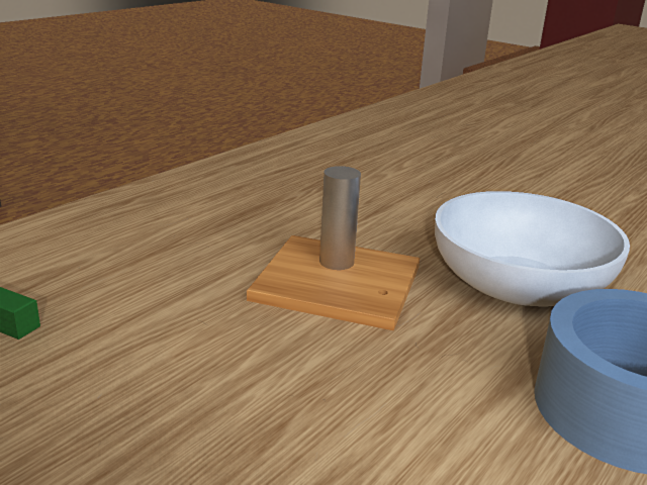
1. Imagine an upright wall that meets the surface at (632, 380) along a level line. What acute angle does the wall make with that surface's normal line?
2°
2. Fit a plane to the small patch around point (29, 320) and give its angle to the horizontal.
90°
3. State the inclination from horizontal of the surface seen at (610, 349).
90°
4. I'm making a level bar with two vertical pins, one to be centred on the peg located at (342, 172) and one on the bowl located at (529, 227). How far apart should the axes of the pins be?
0.13m
